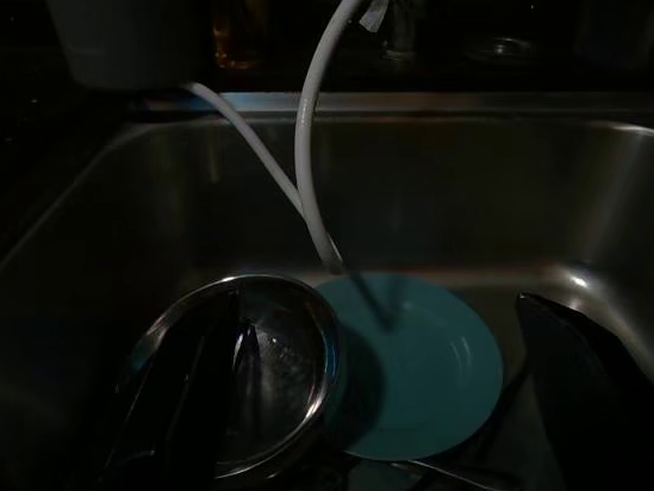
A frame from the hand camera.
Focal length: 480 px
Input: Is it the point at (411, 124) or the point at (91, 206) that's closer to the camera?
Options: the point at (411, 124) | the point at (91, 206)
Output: the point at (91, 206)
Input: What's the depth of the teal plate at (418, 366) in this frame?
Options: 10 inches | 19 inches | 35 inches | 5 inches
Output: 19 inches
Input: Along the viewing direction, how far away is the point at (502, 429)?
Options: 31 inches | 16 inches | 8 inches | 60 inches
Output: 16 inches
